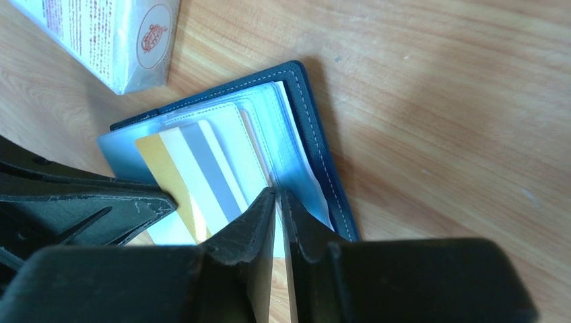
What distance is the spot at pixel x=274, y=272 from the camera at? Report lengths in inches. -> Approx. 7.5 inches
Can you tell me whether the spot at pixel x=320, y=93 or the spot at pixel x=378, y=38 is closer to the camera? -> The spot at pixel x=378, y=38
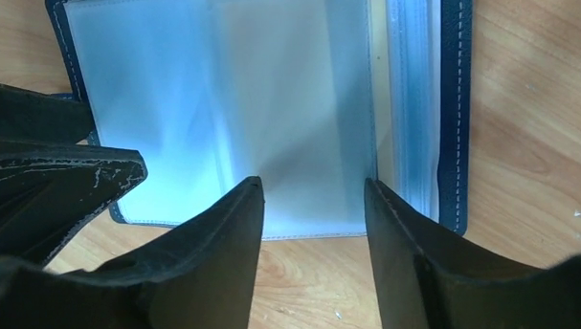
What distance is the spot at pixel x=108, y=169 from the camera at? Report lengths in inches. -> Approx. 5.6 inches
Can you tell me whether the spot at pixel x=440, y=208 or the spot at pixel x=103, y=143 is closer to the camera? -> The spot at pixel x=440, y=208
